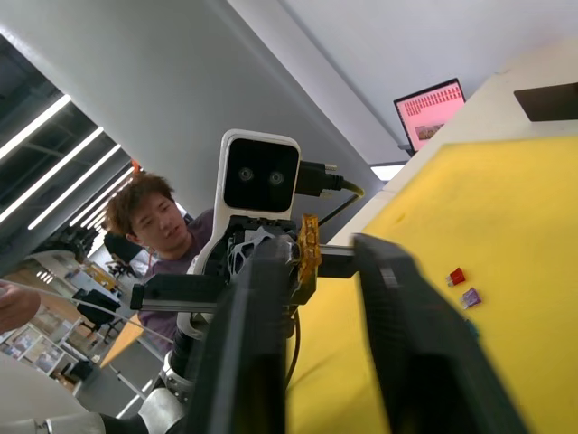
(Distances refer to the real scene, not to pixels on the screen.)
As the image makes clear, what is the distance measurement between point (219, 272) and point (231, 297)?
118 mm

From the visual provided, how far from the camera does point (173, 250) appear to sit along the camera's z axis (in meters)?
0.988

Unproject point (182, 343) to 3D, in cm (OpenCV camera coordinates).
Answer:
(-9.7, 11.5, 32.3)

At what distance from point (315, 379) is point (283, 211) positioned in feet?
0.934

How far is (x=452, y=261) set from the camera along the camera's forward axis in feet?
1.331

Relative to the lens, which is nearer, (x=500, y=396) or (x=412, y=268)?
(x=500, y=396)

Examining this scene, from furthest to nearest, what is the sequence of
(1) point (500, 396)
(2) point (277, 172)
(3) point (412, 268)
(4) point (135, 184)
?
1. (4) point (135, 184)
2. (2) point (277, 172)
3. (3) point (412, 268)
4. (1) point (500, 396)

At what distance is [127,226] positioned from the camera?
94.2cm

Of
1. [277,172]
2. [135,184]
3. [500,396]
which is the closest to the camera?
[500,396]

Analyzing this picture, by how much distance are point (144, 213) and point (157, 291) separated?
83.6 cm

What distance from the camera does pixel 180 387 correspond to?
0.350 meters

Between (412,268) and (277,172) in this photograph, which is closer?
(412,268)

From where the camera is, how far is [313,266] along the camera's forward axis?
106 mm

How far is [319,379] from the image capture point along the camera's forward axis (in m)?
0.412

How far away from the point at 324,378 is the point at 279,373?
381 mm

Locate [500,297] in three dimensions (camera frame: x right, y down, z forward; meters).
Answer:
(0.191, 0.073, 0.318)

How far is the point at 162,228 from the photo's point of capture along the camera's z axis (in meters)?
0.951

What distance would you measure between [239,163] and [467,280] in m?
0.282

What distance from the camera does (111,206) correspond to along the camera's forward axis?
3.065 ft

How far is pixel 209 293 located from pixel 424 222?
425mm

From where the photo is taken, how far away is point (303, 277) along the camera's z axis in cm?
11.0

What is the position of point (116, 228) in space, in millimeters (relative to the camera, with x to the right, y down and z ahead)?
(-460, 30, 945)
